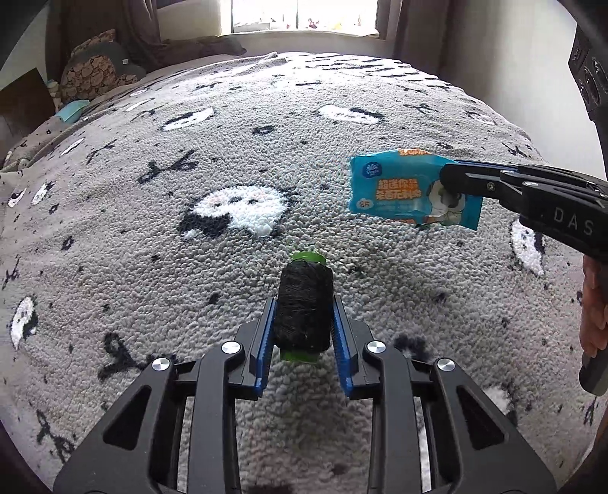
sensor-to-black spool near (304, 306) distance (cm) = 10.2
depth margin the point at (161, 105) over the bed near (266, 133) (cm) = 10.8
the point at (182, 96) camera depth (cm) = 40.2
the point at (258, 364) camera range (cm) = 7.2
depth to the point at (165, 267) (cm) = 15.8
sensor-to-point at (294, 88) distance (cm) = 37.6
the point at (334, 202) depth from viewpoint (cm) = 19.2
